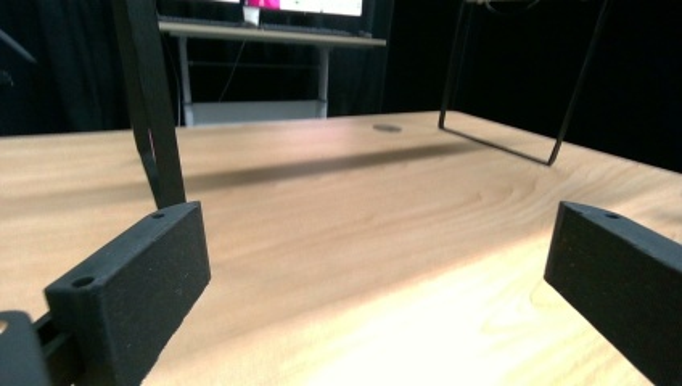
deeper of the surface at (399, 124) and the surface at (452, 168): the surface at (399, 124)
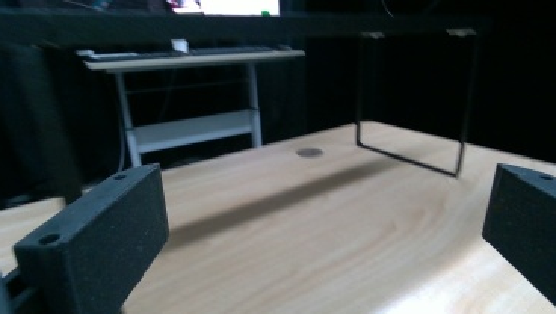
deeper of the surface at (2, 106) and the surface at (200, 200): the surface at (2, 106)
